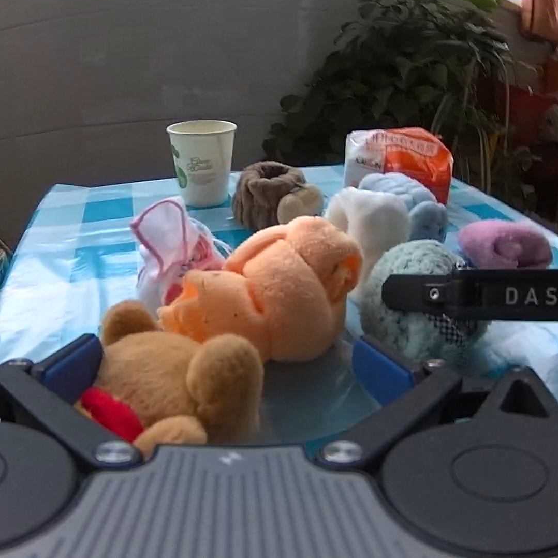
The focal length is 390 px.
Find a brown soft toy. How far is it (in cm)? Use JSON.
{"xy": [273, 192], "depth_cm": 33.0}
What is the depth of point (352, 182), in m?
0.42
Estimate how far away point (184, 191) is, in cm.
40.5
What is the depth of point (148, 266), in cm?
20.6
